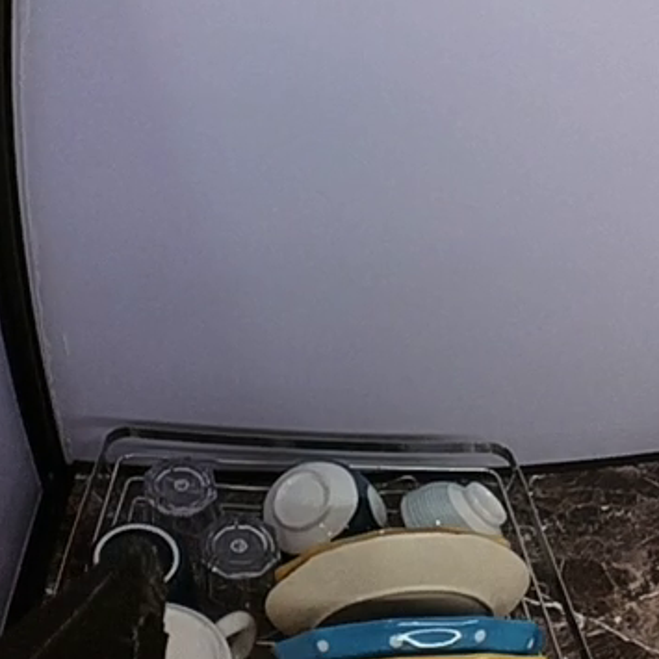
Operator: Q: in the gripper's own frame, how should the end effector translate to align with the blue plate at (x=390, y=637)?
A: left 0.020 m, then down 0.255 m
B: left 0.020 m, then up 0.255 m
Robot: A
Operator: how far do I still have to push forward to be even with the blue plate
A: 0.064 m
B: 0.137 m
Robot: B
